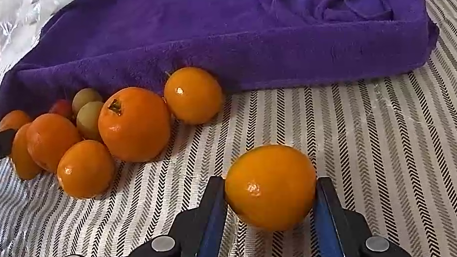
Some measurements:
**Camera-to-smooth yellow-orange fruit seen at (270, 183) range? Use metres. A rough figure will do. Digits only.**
0.10

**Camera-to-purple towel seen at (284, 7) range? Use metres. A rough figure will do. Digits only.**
0.23

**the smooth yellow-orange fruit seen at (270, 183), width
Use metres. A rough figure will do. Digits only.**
0.03

